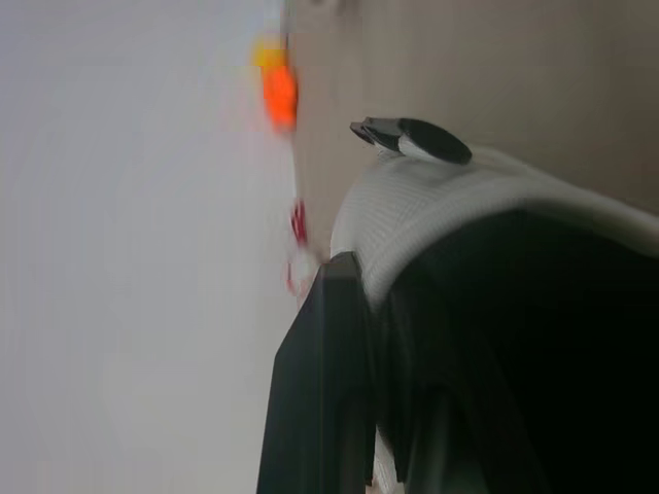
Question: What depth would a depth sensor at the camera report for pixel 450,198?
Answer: 75 mm.

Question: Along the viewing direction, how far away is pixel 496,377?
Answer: 63 mm.

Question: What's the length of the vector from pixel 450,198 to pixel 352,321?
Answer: 30 mm.

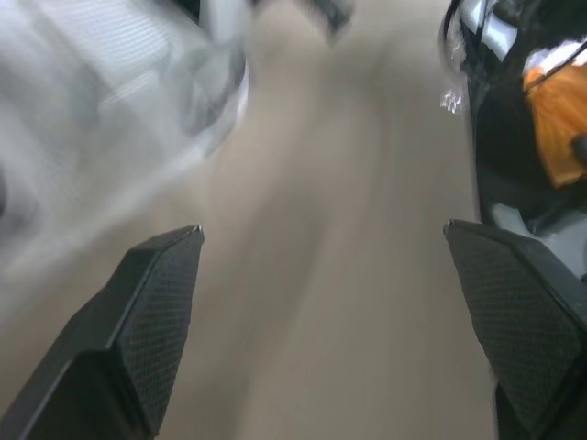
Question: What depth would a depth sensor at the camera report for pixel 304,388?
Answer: 121 mm.

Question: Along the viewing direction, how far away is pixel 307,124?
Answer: 209 mm.

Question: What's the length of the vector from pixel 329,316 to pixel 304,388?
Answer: 30 mm.

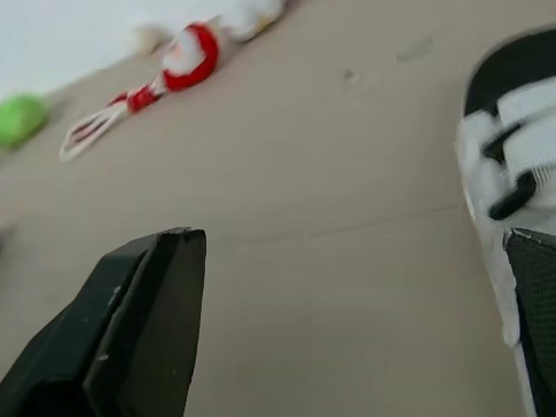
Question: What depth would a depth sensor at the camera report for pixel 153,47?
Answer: 675 mm.

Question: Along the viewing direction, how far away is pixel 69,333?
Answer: 62 mm.

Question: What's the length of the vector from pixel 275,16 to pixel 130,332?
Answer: 472 mm.

